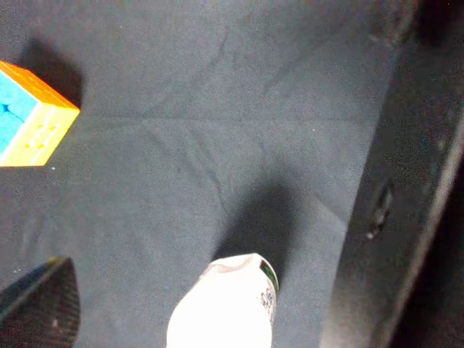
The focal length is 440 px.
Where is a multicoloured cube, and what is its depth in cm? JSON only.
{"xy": [29, 116], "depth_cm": 30.3}
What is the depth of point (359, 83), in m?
0.326
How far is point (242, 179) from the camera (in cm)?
34.1
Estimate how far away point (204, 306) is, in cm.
23.2
